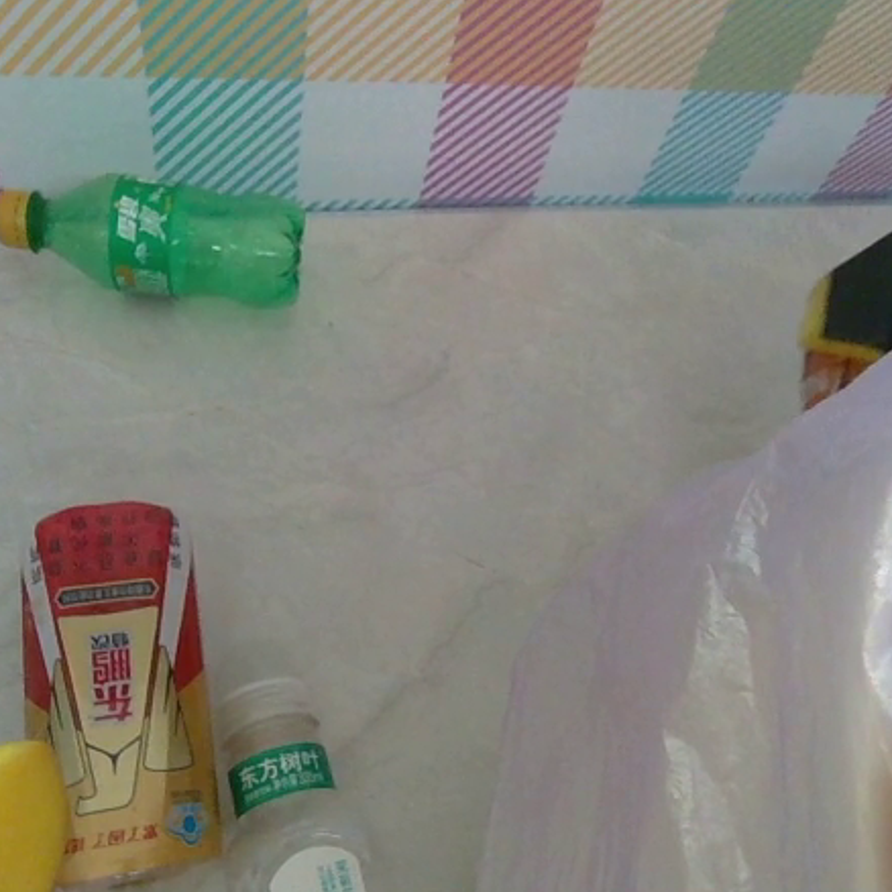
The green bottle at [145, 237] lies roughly 15 inches from the fingertips.
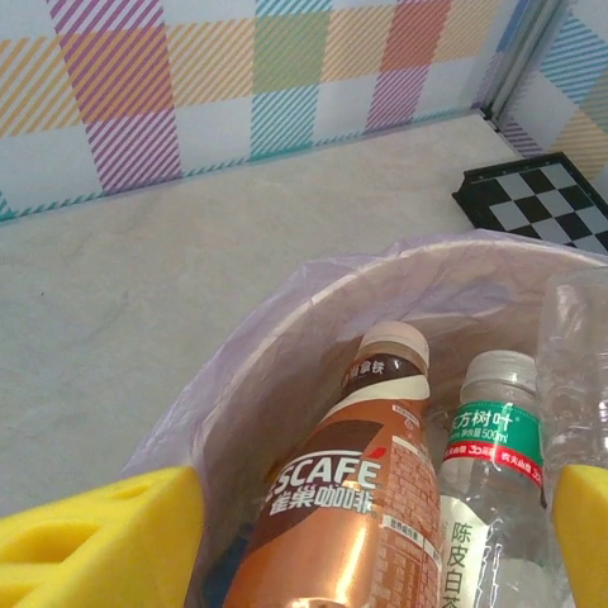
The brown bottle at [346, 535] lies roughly 2 inches from the fingertips.
